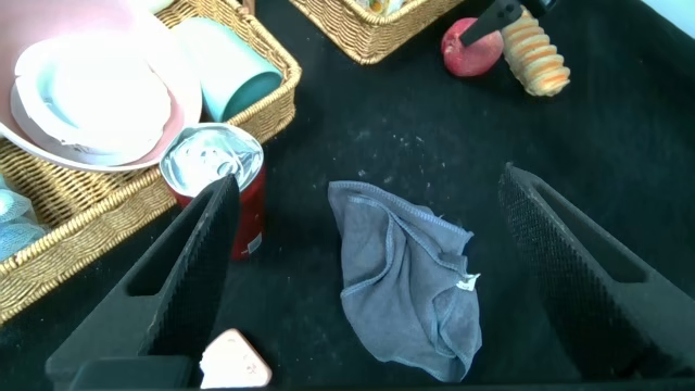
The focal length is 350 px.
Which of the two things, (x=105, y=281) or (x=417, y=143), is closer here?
(x=105, y=281)

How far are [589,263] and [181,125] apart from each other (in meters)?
0.307

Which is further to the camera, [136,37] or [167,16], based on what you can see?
[167,16]

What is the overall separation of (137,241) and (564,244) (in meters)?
0.335

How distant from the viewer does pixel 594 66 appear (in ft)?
1.706

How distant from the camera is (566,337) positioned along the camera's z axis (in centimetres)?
8.8

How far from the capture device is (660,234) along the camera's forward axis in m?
0.427

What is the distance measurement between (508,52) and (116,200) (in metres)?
0.495

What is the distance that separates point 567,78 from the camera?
17.98 inches

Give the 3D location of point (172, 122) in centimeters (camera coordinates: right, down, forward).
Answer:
(-14.7, -6.3, 30.6)

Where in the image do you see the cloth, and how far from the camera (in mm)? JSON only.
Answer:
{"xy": [407, 284], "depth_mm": 314}

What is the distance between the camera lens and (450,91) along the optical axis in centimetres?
45.1

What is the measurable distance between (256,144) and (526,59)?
0.414 metres

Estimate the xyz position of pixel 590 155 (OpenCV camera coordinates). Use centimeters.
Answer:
(32.7, -5.0, 45.5)

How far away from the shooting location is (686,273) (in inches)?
16.20

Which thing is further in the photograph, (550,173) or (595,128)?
(595,128)

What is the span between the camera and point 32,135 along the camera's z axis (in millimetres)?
250

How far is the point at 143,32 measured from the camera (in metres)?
0.300
